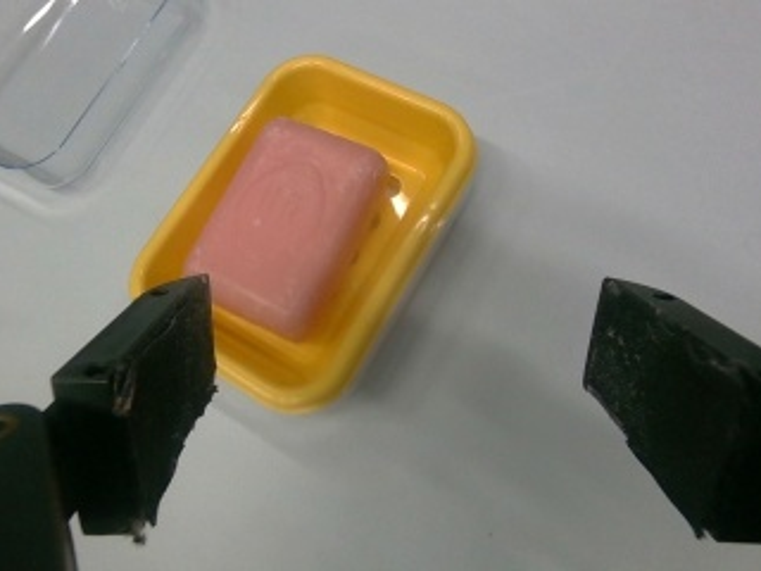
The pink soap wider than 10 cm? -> No
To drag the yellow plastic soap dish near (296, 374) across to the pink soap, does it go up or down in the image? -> up
